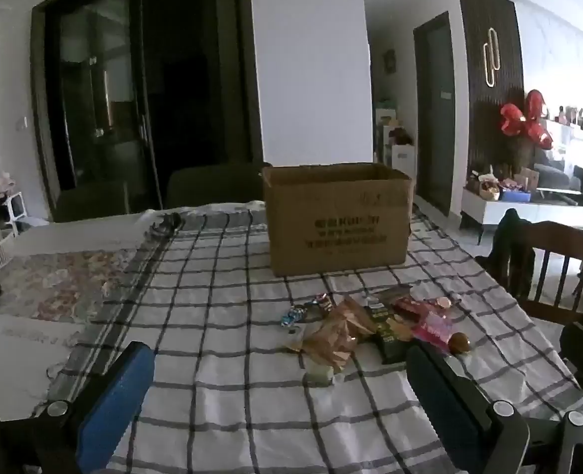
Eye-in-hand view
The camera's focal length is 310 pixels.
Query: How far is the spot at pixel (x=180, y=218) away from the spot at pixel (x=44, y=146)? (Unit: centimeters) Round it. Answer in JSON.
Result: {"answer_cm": 164}
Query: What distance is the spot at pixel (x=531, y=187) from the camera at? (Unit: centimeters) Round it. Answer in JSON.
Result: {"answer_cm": 209}
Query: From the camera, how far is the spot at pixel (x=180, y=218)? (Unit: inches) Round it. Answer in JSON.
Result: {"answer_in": 32}
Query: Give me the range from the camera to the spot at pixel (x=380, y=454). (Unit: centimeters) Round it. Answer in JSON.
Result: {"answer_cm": 20}
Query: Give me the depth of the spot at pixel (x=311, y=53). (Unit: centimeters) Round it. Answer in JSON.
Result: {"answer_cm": 139}
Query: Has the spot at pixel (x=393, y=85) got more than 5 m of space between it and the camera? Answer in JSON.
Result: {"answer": false}
